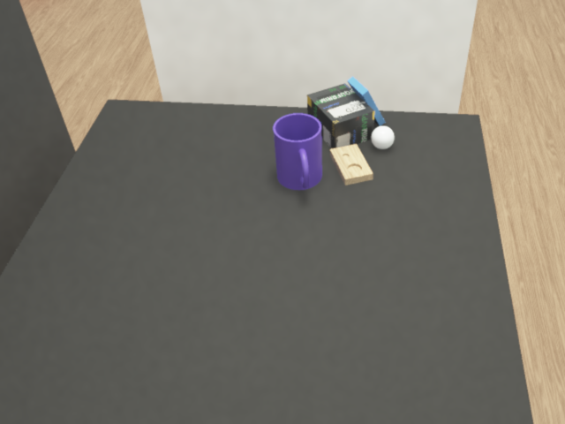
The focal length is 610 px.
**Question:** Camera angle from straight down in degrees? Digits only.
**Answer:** 46

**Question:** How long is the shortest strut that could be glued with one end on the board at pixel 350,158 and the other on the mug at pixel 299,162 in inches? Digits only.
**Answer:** 1.1

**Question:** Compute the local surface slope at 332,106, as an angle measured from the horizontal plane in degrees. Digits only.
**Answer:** 0

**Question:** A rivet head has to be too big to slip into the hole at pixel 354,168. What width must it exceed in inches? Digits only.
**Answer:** 1.0

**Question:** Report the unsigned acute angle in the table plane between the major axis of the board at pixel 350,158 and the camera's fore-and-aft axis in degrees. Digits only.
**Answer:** 11

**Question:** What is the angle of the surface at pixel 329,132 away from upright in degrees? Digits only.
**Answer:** 0

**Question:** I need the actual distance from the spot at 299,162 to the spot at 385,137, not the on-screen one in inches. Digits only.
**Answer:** 6.9

